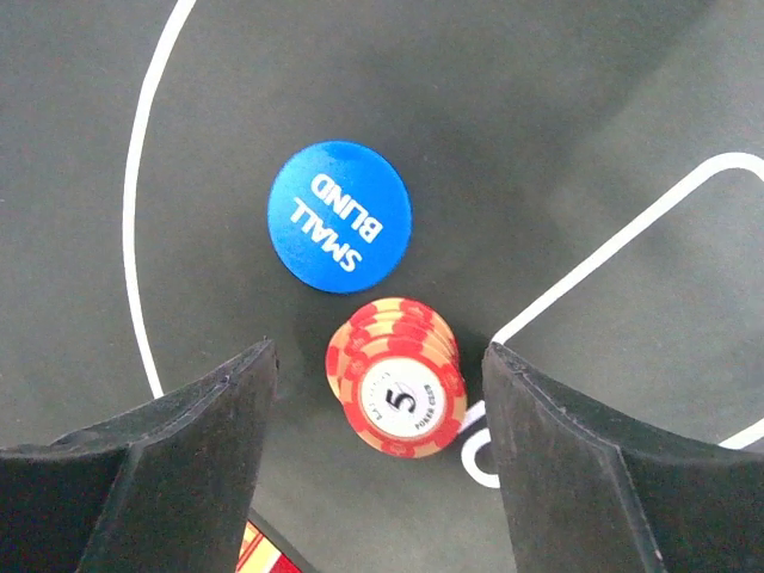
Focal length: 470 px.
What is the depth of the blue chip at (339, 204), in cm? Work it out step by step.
Actual size ≈ 4.9 cm
Endpoints: (339, 141), (339, 293)
Apparent size = 293 - 141 = 152 px
Depth = focal length * actual size / apparent size = 470 * 4.9 / 152 = 15.2 cm
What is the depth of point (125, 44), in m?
0.16
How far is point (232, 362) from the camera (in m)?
0.12
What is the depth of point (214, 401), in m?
0.10
